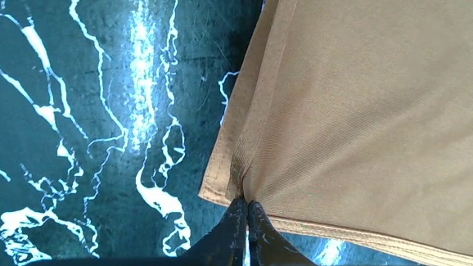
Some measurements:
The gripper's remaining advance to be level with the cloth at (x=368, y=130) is 1.5 inches.
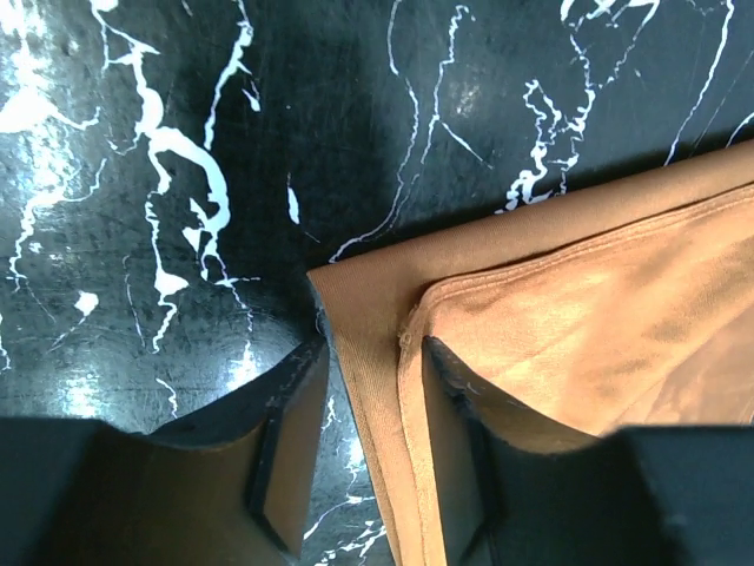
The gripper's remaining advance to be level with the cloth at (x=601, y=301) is 1.0 inches.
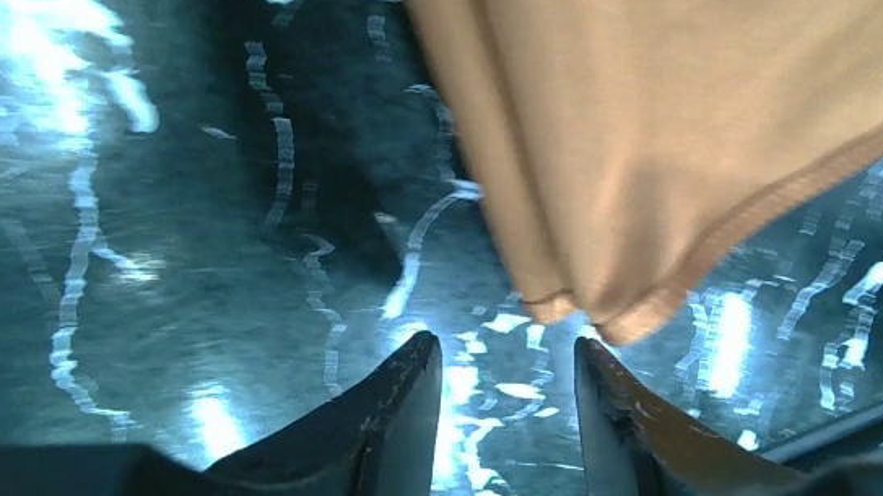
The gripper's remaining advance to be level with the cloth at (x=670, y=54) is 1.9 inches.
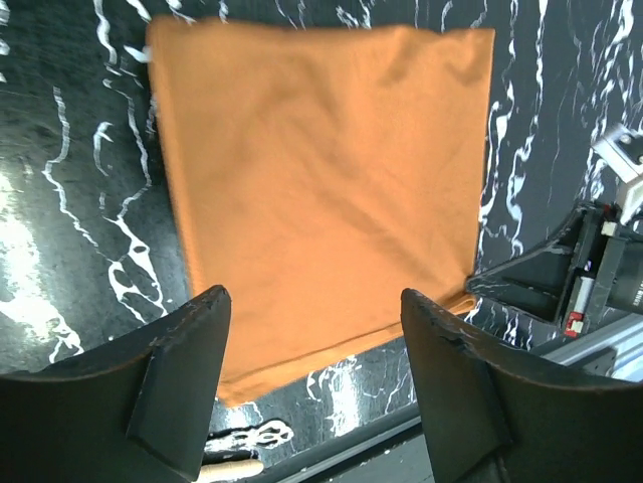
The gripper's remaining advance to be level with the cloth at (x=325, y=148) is 5.5 inches.
